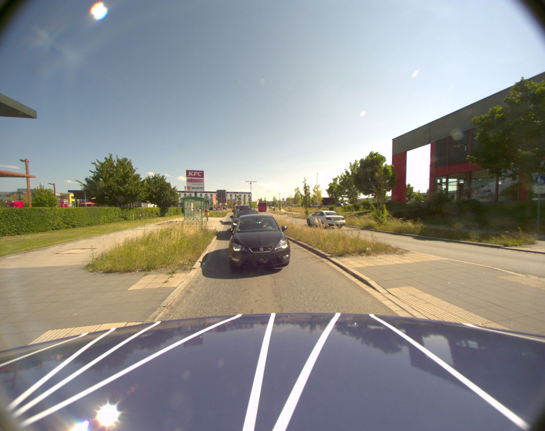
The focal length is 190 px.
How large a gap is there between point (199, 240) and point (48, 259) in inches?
185

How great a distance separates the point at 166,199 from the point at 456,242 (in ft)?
104

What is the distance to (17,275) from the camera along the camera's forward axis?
489 cm

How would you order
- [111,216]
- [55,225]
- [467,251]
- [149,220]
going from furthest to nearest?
1. [149,220]
2. [111,216]
3. [55,225]
4. [467,251]

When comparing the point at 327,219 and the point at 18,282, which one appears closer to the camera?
the point at 18,282

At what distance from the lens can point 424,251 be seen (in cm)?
755

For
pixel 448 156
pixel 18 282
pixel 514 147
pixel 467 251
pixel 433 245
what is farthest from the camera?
pixel 448 156

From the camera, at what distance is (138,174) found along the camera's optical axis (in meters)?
20.8

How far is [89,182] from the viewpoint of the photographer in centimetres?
1773

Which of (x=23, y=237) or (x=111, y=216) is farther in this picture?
(x=111, y=216)

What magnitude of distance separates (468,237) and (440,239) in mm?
1361

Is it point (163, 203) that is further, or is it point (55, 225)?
point (163, 203)

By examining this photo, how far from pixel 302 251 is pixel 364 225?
9889 mm

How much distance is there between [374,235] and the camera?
12472 mm

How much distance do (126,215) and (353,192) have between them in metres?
28.6

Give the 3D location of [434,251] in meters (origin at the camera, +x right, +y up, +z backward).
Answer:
(6.21, -1.31, -7.38)

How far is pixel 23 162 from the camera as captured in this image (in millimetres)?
16886

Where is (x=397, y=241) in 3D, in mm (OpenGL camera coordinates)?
(6546, -1235, -10086)

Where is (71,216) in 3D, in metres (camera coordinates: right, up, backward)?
(-13.37, 0.08, -12.66)

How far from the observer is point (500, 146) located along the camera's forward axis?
12.8 m

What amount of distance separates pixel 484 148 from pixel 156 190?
35.2 meters

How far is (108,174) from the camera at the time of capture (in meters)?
18.8

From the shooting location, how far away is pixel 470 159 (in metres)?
14.2
